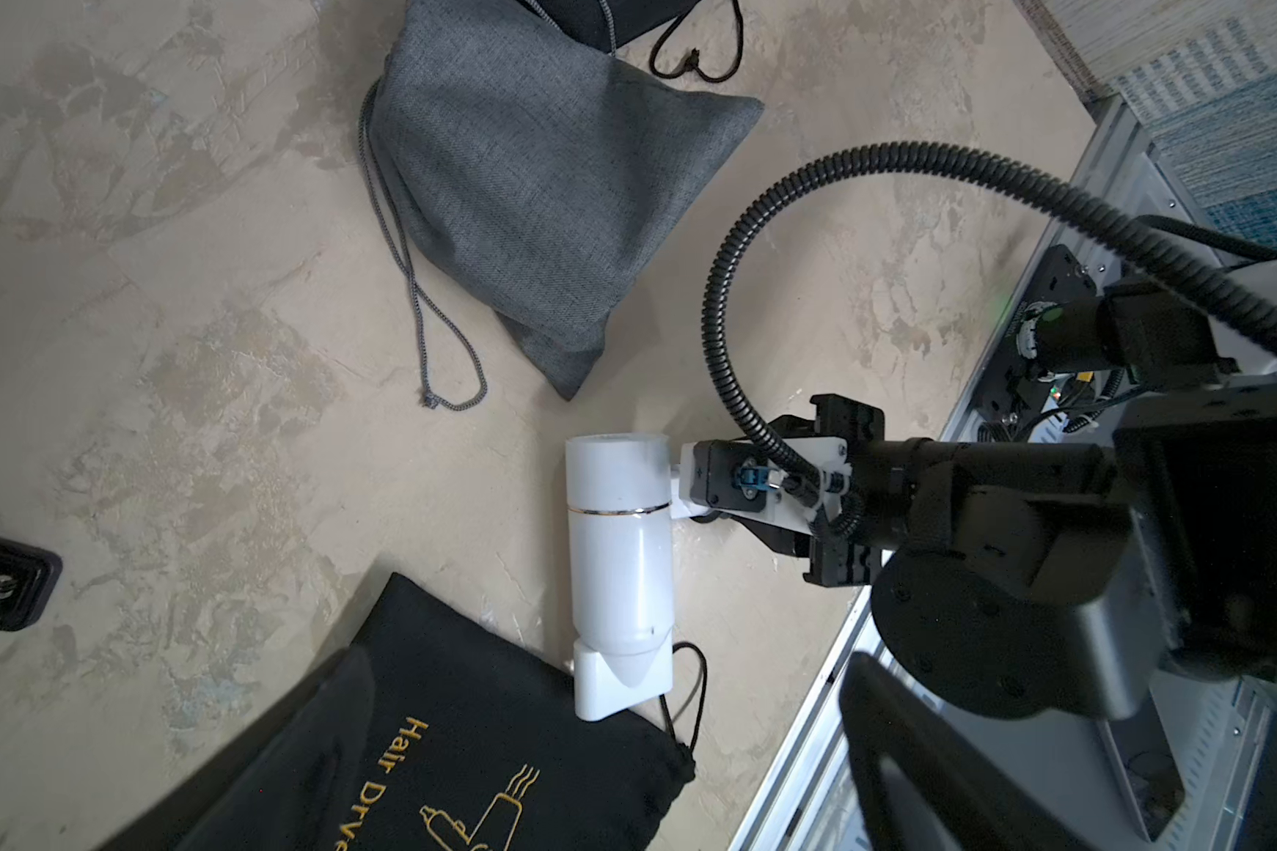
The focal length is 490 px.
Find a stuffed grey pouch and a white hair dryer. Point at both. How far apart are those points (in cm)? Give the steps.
Stuffed grey pouch: pixel (537, 184), depth ≈ 26.8 cm
White hair dryer: pixel (617, 550), depth ≈ 28.9 cm
Gap across the image ≈ 19.7 cm
Depth gap = 28.9 - 26.8 = 2.1 cm
Straight-line distance = √(gap across the image² + depth gap²) = √(19.7² + 2.1²) = 19.8 cm
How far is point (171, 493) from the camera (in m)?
0.271
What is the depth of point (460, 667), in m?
0.303
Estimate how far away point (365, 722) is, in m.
0.089
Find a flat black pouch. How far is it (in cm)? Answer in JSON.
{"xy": [424, 748], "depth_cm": 29.6}
